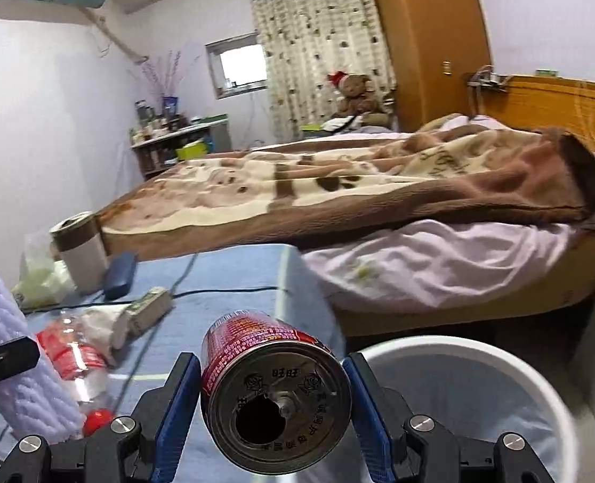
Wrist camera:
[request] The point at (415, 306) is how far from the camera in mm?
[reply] 582
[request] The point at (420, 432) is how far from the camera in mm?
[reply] 68
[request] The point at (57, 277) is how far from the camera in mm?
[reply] 487
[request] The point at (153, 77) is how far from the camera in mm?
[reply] 2480
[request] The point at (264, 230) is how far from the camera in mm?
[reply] 649
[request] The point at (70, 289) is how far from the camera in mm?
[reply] 516
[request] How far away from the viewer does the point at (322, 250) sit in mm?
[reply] 630
